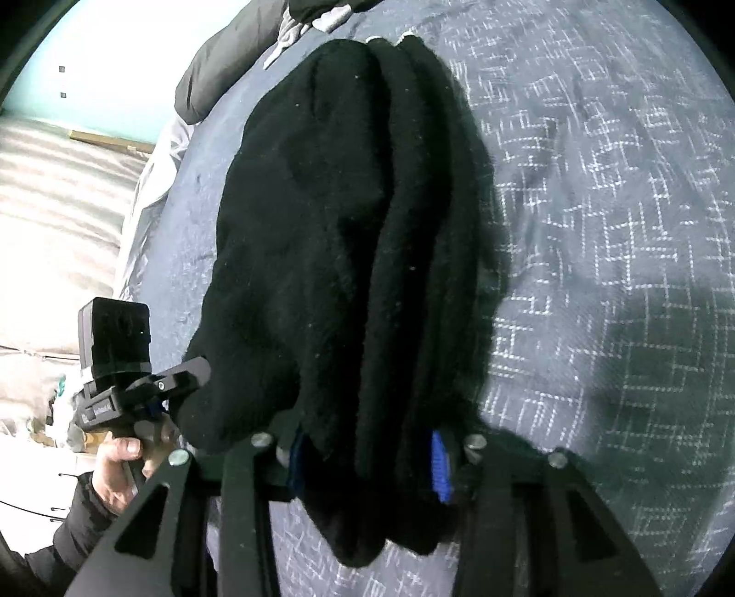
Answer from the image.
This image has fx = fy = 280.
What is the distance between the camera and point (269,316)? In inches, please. 5.9 inches
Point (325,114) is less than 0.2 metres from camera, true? Yes
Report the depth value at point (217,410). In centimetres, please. 13.5 centimetres
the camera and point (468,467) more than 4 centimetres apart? Yes
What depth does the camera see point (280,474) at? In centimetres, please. 7.0 centimetres
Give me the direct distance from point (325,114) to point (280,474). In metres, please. 0.175 metres
